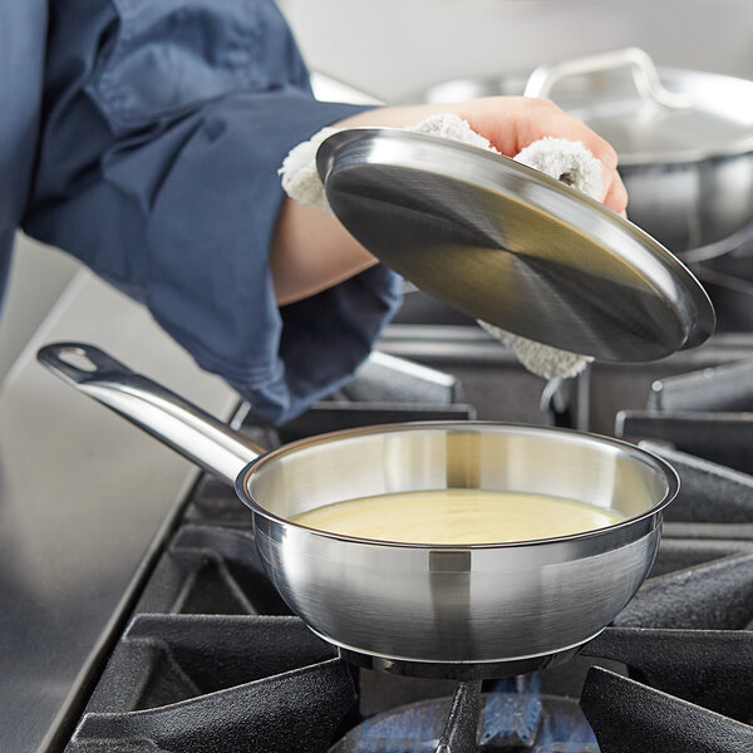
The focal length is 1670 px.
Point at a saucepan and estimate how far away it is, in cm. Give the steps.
Pixel: (421, 579)
Edge pixels: (39, 358), (636, 589)
Size in pixels = √((636 − 39)² + (589 − 358)²) = 640 px
True size ≈ 26.0 cm
Distance from the camera = focal length × true size / size in pixels = 1670 × 26.0 / 640 = 67.8 cm
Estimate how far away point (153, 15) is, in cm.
96.6
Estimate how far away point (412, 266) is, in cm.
82.1
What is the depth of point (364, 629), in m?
0.67
